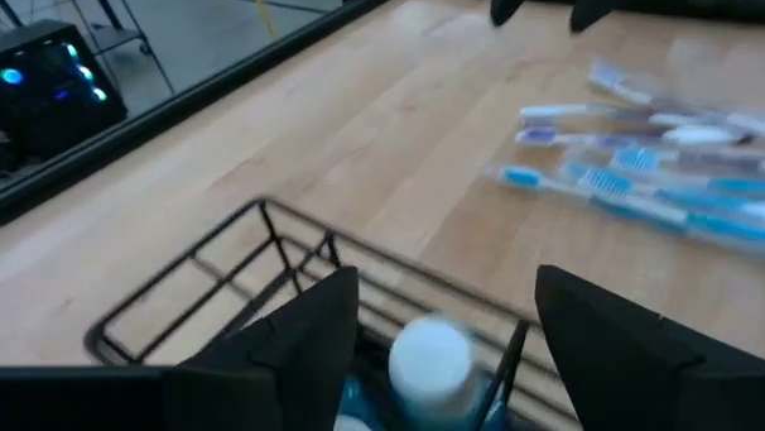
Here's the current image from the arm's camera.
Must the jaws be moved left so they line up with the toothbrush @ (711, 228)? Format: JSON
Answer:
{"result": false}
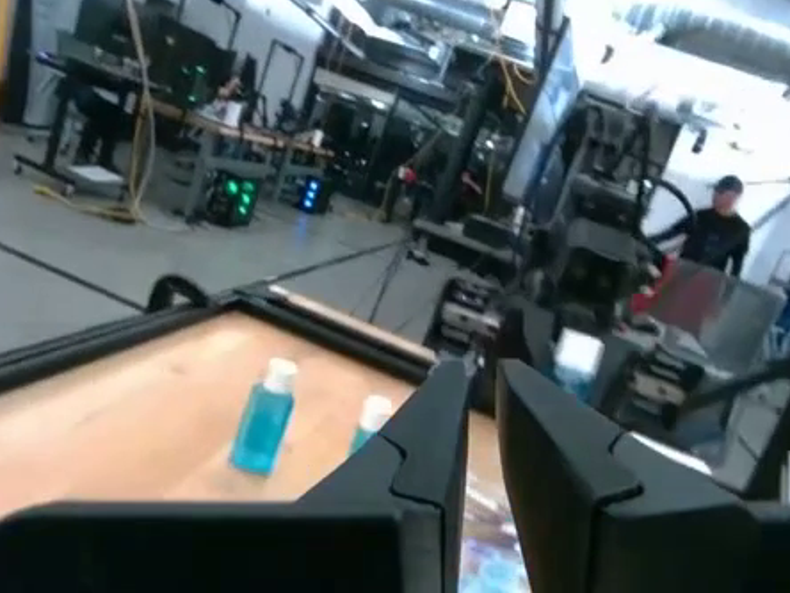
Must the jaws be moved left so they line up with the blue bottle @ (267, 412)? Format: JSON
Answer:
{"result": true}
